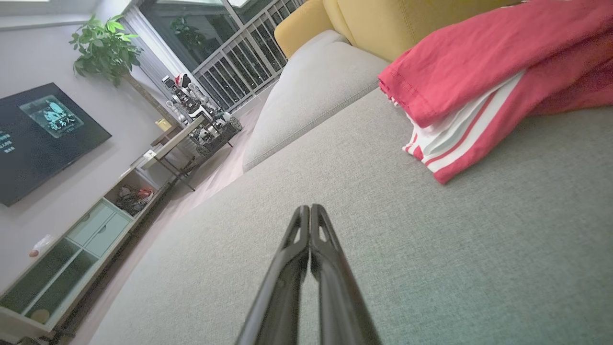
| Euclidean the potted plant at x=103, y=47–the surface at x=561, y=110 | 4.04 m. |
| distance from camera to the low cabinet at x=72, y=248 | 1.72 m. |
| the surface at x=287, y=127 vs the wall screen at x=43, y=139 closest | The surface at x=287, y=127. |
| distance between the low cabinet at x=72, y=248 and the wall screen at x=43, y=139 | 1.18 m. |
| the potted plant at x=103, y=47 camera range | 2.72 m. |
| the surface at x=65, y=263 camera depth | 1.69 m. |
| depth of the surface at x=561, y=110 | 0.18 m. |
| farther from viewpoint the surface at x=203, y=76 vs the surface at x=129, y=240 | The surface at x=203, y=76. |
